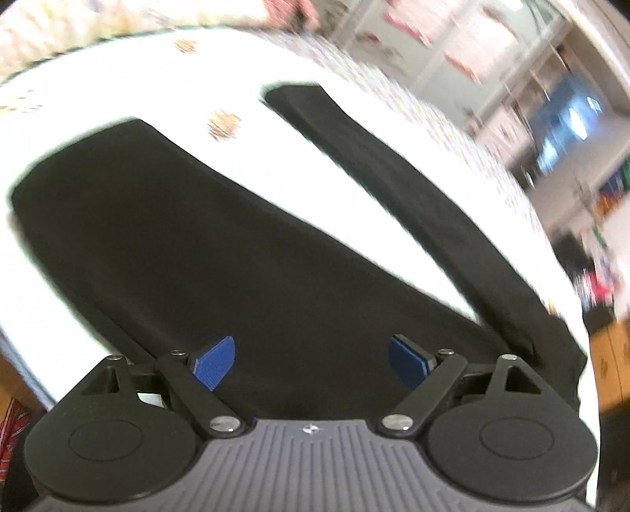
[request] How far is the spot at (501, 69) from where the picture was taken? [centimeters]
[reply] I'd say 150.8 cm.
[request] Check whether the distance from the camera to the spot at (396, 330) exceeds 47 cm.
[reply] No.
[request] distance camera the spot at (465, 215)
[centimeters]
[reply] I'd say 50.0 cm.
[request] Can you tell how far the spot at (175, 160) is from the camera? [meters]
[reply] Somewhere near 0.252 m.
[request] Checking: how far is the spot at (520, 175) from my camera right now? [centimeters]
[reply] That's 305.5 cm.
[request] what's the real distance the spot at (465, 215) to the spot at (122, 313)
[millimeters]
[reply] Looks like 555 mm.
